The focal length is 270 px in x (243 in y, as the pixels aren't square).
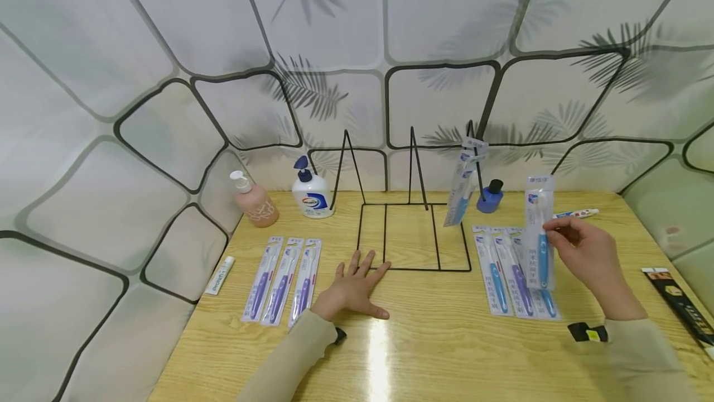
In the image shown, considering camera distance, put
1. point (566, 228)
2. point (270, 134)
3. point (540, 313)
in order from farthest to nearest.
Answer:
1. point (270, 134)
2. point (540, 313)
3. point (566, 228)

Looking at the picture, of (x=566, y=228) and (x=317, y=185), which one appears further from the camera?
(x=317, y=185)

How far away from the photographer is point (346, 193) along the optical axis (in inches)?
30.64

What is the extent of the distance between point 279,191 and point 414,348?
55.8 cm

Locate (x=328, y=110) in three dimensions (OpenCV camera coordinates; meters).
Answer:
(-0.054, -0.199, 0.537)

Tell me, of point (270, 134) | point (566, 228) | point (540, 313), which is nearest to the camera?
point (566, 228)

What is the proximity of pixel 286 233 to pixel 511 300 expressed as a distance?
1.740ft

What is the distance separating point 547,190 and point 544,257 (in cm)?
13.0

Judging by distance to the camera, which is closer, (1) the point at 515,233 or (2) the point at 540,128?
(2) the point at 540,128

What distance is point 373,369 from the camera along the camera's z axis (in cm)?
47.6

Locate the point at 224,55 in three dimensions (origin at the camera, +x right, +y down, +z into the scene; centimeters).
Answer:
(-22.8, -27.9, 46.4)

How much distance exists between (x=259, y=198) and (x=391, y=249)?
345 millimetres

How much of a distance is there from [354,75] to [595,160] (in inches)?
22.62

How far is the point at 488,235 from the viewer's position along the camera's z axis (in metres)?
0.628

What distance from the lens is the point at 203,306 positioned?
0.582 meters

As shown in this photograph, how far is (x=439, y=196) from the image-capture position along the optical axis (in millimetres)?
720

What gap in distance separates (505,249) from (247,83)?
66.4cm

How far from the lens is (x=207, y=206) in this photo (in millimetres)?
606

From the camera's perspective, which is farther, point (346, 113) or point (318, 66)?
point (346, 113)

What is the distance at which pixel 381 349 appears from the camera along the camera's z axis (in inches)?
19.59

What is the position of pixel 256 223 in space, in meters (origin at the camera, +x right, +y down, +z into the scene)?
(-0.267, 0.068, 0.722)

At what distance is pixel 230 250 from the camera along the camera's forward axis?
674 millimetres

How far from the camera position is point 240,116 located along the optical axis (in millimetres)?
576
